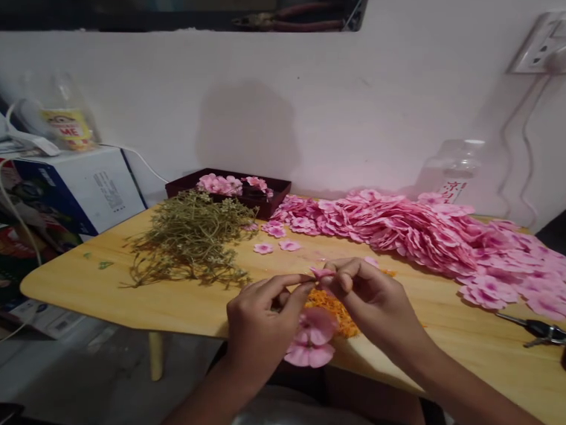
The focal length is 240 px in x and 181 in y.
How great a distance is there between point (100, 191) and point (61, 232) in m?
0.27

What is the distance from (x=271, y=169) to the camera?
641mm

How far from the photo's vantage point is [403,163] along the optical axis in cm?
53.9

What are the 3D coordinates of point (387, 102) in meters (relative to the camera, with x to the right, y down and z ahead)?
(0.204, -0.282, 0.471)

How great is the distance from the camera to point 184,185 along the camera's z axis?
1.863 feet

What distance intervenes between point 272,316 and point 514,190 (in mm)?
620

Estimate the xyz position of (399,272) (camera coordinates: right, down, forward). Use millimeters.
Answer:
(198, 135, 386)

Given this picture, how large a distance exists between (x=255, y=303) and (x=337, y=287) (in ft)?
0.25

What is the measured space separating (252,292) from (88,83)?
81.4 cm

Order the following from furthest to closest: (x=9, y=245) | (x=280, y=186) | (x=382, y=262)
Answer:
(x=9, y=245) > (x=280, y=186) > (x=382, y=262)

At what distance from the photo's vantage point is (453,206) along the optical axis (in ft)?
1.48

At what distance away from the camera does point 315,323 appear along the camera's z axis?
229 mm

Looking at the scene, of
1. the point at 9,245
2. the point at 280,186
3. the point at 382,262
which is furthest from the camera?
the point at 9,245

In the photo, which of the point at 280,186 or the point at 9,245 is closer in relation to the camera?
the point at 280,186

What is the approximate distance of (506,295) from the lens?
33.2 centimetres

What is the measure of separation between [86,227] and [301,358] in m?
0.79

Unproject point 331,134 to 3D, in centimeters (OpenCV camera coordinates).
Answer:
(11.0, -23.0, 54.0)

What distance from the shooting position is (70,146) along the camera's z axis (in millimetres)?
656

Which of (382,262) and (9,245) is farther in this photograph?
(9,245)

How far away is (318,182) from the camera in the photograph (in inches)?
24.77

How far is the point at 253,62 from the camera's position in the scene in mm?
494

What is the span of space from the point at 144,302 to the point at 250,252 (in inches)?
7.16
